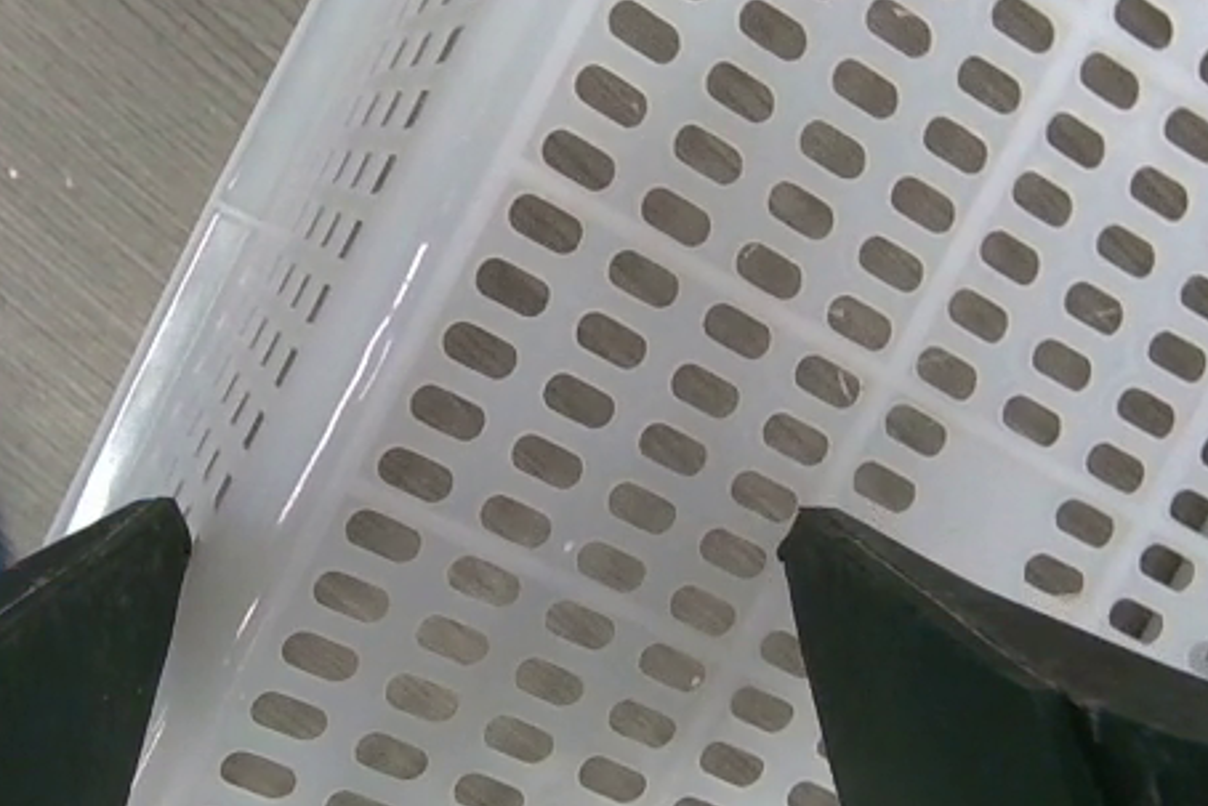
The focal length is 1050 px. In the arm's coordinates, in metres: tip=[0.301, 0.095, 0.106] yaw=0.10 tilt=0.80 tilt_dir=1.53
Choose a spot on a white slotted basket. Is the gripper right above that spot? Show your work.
White slotted basket: at (759, 136)
Where the gripper would land: (483, 528)
Error right in the image ≈ 0.033 m
Error up in the image ≈ 0.052 m
Image right, in the arm's axes = (cos(yaw), sin(yaw)) = (cos(0.10), sin(0.10)) = (0.995, 0.100)
Image up, in the arm's axes = (-sin(yaw), cos(yaw)) = (-0.100, 0.995)
Move = error right × image right + error up × image up = 0.033 × (0.995, 0.100) + 0.052 × (-0.100, 0.995) = (0.028, 0.055) m
New position = tip + move = (0.301, 0.095) + (0.028, 0.055) = (0.329, 0.150) m
Distance to move = √(0.028² + 0.055²) = 0.062 m
Lined up (within 0.02 m)? 0.062 ≥ 0.02, so no
